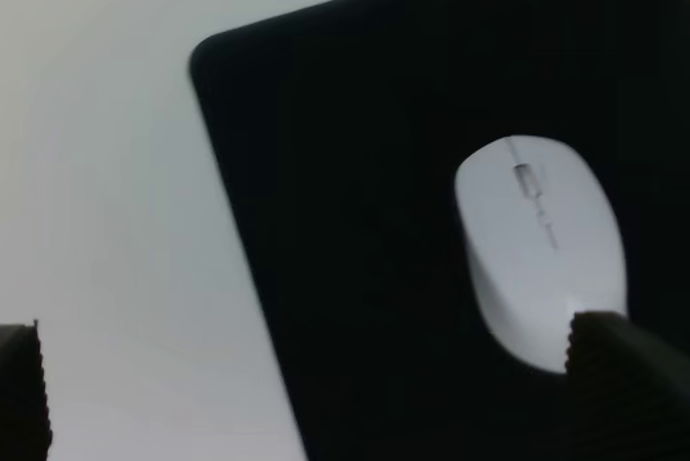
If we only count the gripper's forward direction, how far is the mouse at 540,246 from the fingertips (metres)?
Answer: 0.165 metres.
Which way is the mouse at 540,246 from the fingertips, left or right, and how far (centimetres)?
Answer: Right 9.5 centimetres.
